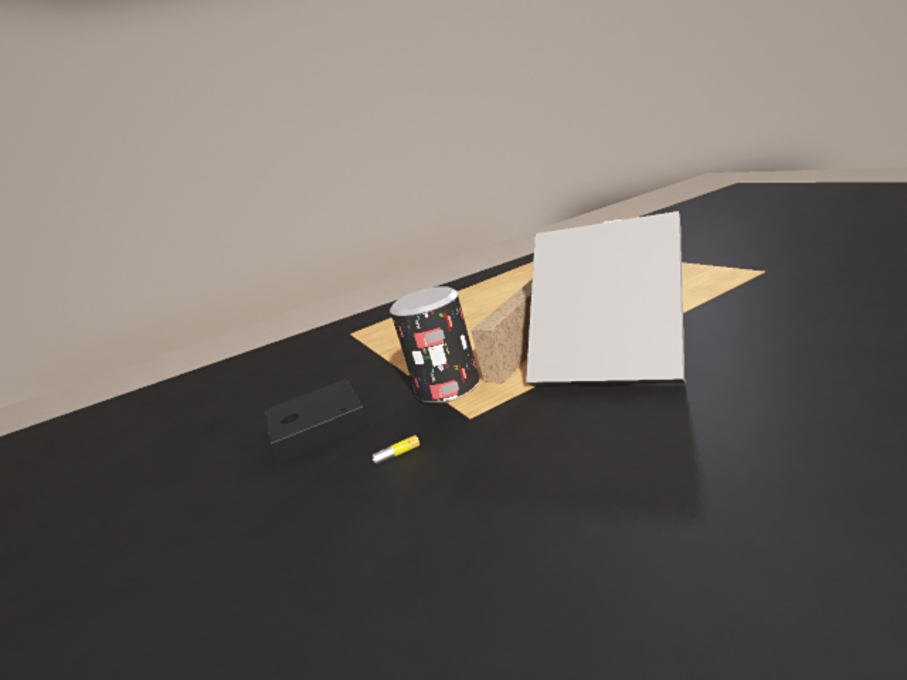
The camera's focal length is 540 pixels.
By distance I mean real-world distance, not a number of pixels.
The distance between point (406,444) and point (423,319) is 0.124 m.
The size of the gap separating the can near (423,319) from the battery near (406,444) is 0.068 m.
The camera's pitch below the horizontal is 20 deg.
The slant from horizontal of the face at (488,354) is 90 deg.
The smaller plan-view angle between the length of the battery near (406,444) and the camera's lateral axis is 24 deg.
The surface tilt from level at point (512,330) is 90 deg.
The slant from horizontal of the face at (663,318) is 47 deg.
